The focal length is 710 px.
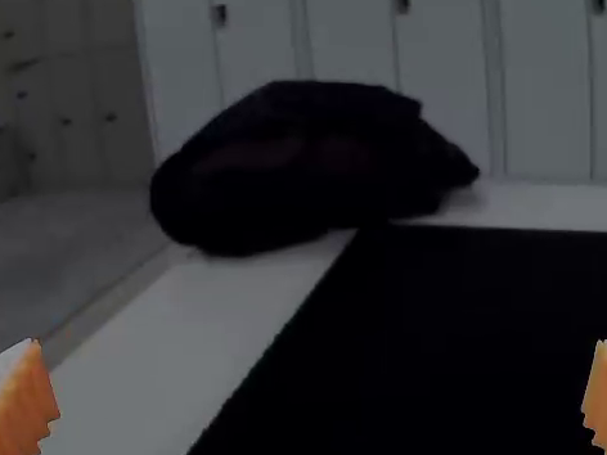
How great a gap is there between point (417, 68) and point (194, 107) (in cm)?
132.8

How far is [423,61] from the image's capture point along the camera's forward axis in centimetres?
355.6

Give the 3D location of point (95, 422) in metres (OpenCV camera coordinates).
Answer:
(-0.179, 0.166, 0.565)

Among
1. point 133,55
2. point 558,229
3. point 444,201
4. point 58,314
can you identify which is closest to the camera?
point 558,229

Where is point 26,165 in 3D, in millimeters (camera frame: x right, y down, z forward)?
(-1955, -447, 4621)

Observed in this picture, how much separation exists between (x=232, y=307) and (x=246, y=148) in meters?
0.23

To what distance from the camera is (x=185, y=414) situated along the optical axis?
22.48 inches

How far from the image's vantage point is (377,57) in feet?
11.91

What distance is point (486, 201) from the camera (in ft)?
3.47

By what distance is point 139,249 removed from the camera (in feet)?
11.35

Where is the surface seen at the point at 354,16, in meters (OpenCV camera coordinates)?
(0.261, -1.116, 3.587)

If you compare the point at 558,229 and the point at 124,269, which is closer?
the point at 558,229

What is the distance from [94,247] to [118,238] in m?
0.16

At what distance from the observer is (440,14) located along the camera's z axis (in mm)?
3435

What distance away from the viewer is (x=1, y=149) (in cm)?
463.8

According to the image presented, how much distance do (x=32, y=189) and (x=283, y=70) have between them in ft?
6.84

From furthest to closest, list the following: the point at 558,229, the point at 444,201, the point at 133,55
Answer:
the point at 133,55 → the point at 444,201 → the point at 558,229

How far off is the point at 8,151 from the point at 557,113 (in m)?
3.62

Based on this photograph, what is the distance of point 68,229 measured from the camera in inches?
154.65

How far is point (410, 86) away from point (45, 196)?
104.65 inches

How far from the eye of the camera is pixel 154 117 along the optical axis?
4189 millimetres

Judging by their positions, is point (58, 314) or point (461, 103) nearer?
point (58, 314)
